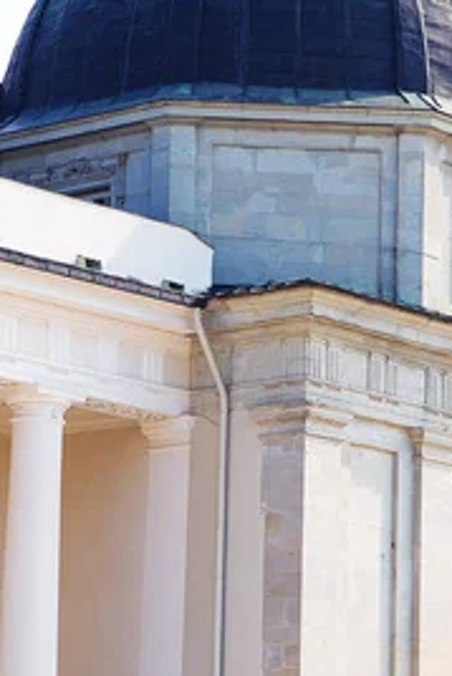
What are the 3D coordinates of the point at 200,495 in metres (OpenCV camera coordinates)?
(-0.34, 2.15, 37.28)

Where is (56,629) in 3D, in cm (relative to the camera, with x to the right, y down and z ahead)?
(-224, 386, 3627)

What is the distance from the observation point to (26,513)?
116 feet

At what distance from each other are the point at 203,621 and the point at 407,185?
24.5 ft

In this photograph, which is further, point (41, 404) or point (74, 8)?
point (74, 8)

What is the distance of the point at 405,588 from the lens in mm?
37520

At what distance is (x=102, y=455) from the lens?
38615 millimetres

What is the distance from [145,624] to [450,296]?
23.2ft

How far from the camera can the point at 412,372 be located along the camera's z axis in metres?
38.2

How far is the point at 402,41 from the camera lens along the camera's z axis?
4096 centimetres

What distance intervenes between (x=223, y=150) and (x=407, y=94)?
292 centimetres

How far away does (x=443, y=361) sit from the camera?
38.6 m

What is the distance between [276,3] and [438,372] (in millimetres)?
6414

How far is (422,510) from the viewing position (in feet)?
124

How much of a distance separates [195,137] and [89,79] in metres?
2.50

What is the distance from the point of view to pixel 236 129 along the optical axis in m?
40.0

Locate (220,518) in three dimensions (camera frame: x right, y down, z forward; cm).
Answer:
(-7, 243, 3683)

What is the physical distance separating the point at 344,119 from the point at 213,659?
27.7 ft

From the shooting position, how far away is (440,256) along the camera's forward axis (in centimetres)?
4027
